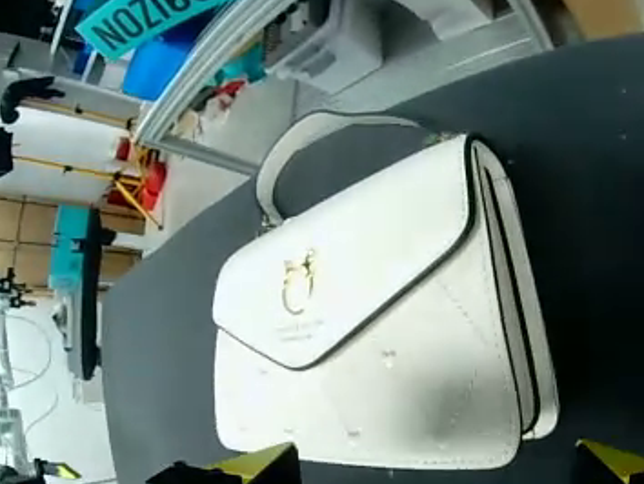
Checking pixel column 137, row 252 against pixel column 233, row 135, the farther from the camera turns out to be pixel column 137, row 252.
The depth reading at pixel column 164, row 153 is 3301 mm.
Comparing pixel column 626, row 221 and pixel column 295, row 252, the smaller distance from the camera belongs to pixel column 626, row 221.
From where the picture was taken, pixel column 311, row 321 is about 176 mm away.
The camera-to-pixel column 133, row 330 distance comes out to 633 mm.
